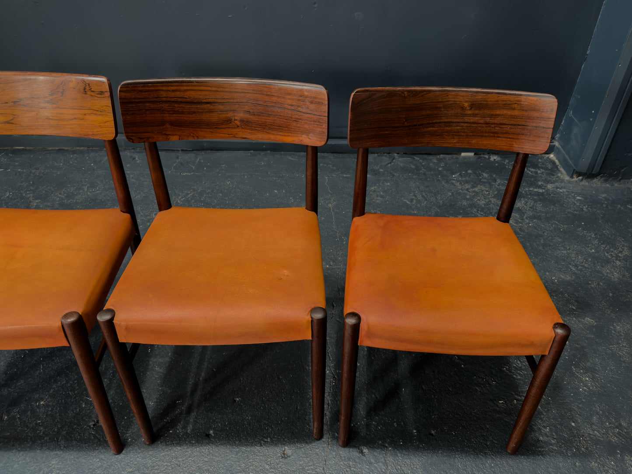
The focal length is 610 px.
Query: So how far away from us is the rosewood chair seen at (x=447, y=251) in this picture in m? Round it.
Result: About 1.4 meters.
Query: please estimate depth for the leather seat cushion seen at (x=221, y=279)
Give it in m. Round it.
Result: About 1.3 meters.
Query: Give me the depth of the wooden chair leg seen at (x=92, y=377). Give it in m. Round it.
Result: About 1.3 meters.
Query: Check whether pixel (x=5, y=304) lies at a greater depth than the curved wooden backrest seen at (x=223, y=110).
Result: No.
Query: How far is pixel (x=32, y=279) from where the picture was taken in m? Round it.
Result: About 1.3 meters.
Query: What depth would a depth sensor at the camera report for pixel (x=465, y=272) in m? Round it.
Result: About 1.3 meters.
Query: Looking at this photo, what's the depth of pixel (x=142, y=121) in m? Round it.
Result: About 1.4 meters.
